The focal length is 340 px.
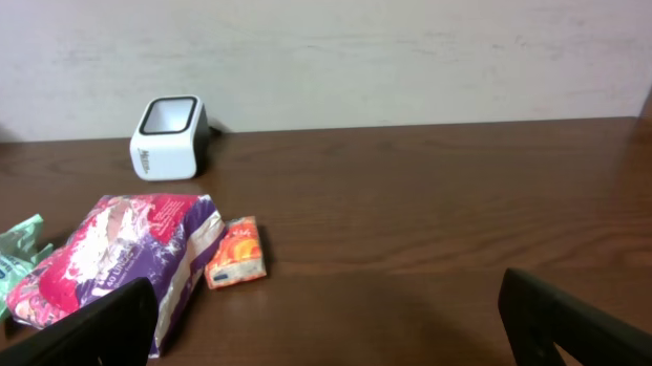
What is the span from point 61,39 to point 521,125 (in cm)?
77.2

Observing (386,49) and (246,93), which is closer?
(386,49)

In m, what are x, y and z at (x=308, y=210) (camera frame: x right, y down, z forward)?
(-0.021, 0.032, 0.406)

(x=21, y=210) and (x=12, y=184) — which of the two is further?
(x=12, y=184)

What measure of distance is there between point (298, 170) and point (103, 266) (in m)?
0.281

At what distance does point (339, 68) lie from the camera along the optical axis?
0.555 m

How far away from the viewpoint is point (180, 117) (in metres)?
0.484

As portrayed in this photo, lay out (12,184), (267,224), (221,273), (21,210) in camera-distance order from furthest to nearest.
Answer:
(12,184) → (21,210) → (267,224) → (221,273)

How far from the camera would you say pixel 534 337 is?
84mm

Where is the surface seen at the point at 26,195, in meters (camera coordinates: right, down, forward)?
(-0.414, 0.017, 0.461)

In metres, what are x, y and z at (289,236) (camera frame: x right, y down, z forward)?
(-0.040, 0.057, 0.367)

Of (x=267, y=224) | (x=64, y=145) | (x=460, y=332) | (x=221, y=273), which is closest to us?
(x=460, y=332)

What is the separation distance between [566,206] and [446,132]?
226 mm

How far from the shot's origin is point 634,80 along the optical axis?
1.868 ft

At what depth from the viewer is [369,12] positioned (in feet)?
1.676

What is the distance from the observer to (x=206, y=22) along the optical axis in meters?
0.516

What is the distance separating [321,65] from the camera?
55.3cm

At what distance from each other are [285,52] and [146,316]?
0.514 m

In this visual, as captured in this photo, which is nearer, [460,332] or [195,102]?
[460,332]

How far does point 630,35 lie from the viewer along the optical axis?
1.749 ft

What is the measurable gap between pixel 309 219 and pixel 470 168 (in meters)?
0.242

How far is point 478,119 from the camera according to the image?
603 mm

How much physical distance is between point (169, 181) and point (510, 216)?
43.9cm
